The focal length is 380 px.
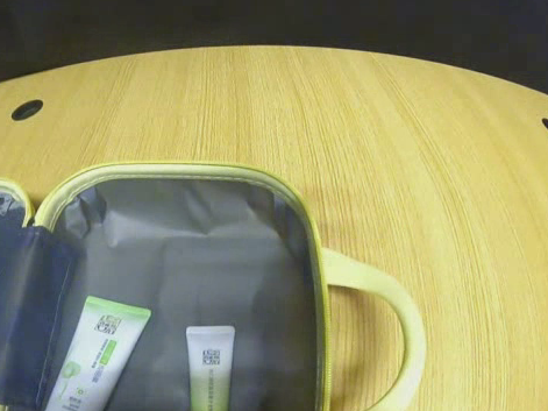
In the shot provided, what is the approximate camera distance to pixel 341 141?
1.448 feet

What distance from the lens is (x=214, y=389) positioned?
242 mm

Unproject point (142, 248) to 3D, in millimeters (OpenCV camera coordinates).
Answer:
(-117, 43, 319)

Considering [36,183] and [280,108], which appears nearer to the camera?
[36,183]

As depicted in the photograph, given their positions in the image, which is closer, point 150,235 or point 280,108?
point 150,235

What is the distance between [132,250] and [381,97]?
415mm

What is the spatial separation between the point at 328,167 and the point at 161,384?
29.8cm

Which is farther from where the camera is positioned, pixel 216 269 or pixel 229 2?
pixel 229 2

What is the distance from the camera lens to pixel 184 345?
26.6cm

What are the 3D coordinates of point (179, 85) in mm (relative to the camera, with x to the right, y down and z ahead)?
(-120, -201, 512)

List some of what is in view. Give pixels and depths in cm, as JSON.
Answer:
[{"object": "wooden tabletop", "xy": [439, 197], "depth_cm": 39.8}, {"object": "opened suitcase", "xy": [152, 260], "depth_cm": 31.2}]

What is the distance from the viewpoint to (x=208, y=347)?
0.861 ft

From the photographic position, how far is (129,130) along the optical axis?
446mm

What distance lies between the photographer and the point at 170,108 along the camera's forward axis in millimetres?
475

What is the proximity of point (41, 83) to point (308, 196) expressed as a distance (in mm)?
516

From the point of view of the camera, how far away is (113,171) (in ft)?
0.980

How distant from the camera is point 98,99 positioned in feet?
1.634

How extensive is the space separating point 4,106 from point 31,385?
55.6 centimetres
